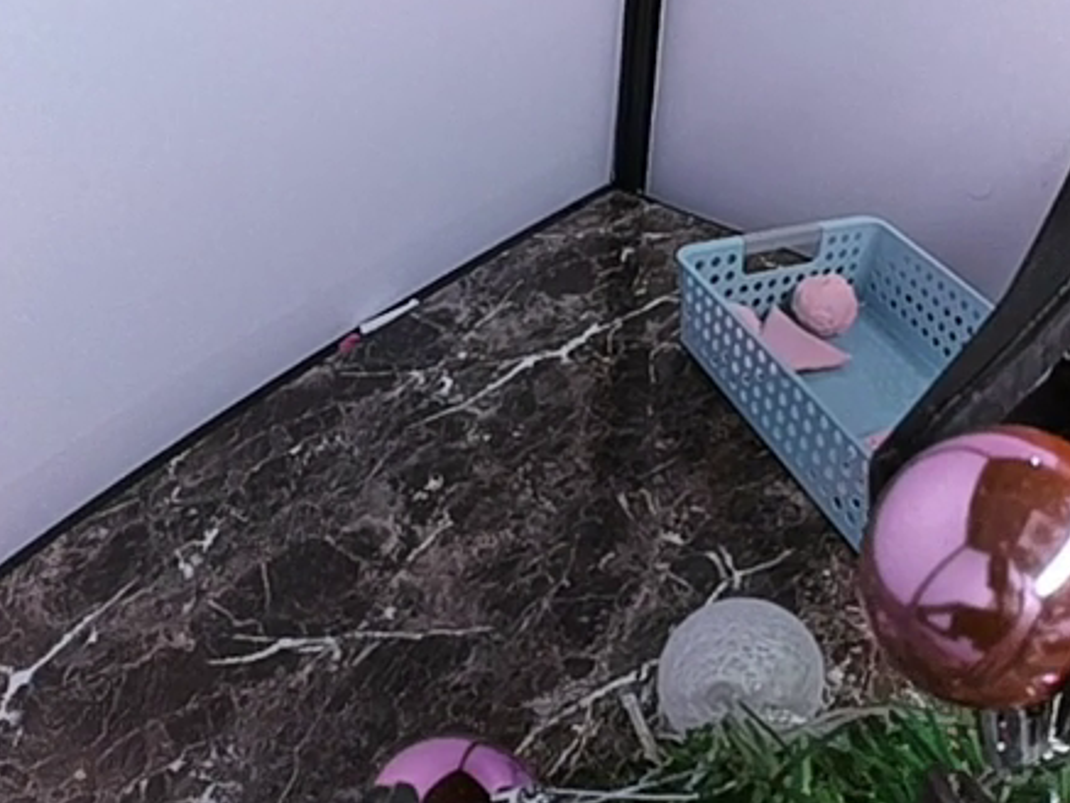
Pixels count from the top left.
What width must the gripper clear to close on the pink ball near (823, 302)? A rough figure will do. 5cm
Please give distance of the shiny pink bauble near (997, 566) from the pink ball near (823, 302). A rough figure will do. 62cm
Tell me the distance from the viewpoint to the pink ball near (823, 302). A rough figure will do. 70cm
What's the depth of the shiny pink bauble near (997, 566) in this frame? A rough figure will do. 9cm
